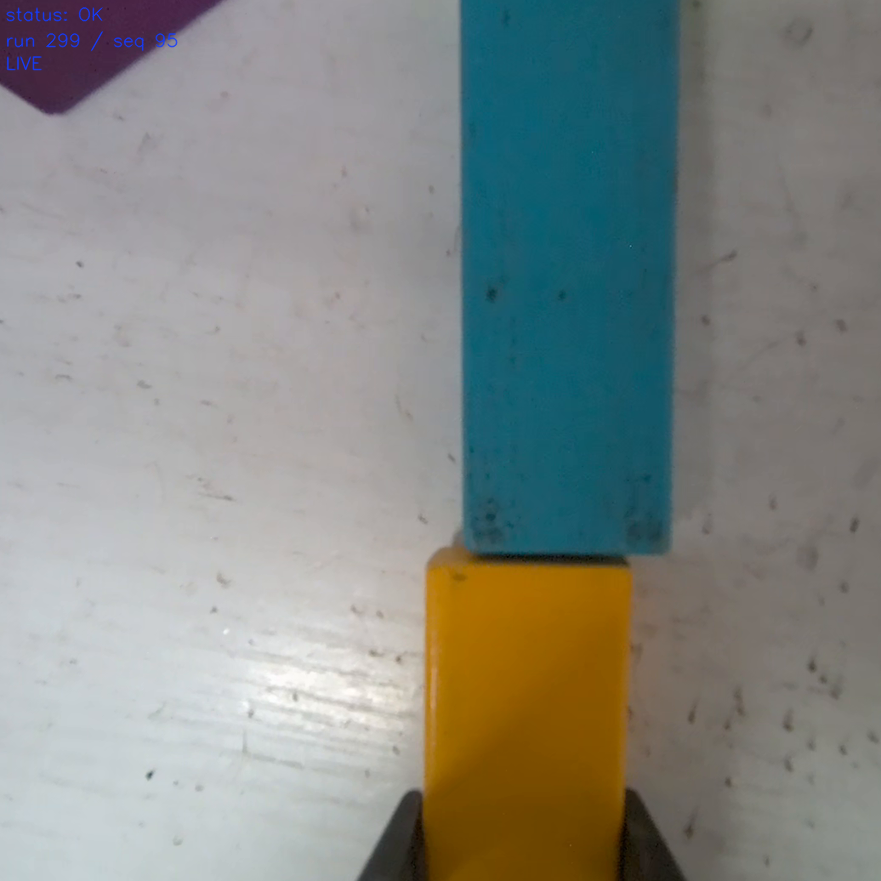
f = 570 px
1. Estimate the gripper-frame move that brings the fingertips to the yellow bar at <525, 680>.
right 0.0 in; up 1.2 in; back 0.0 in
